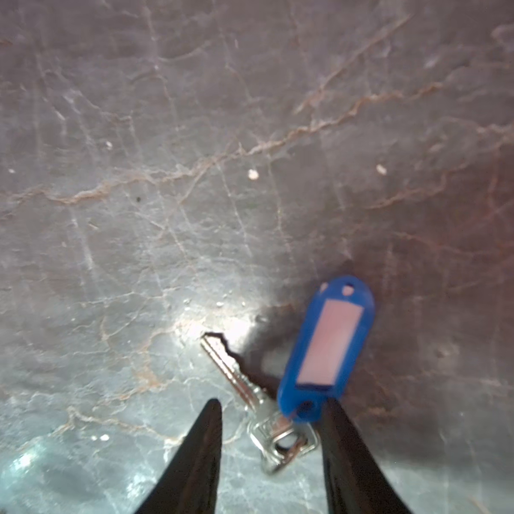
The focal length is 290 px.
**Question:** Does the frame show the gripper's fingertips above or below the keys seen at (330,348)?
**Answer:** below

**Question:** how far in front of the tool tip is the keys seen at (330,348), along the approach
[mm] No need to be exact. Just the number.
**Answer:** 7

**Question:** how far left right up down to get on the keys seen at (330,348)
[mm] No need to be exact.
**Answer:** 19 to the right, then 21 up

